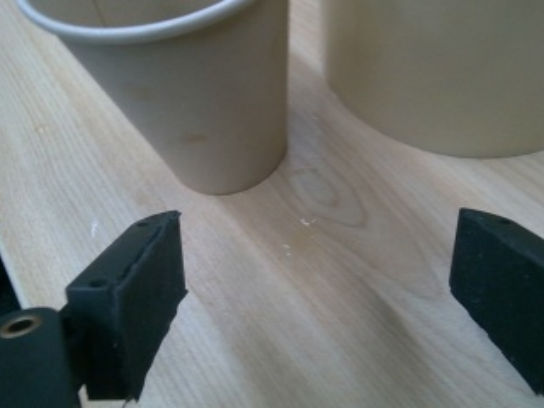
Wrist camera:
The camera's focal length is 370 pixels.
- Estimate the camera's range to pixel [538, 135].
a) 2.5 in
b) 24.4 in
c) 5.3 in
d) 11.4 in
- c) 5.3 in
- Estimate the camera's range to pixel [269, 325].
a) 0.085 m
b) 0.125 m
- b) 0.125 m
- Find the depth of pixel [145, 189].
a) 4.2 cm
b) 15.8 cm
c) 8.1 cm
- b) 15.8 cm
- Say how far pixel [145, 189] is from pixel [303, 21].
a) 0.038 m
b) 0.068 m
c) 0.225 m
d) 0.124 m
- d) 0.124 m
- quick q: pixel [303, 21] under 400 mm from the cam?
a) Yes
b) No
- a) Yes
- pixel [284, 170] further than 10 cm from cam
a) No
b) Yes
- b) Yes
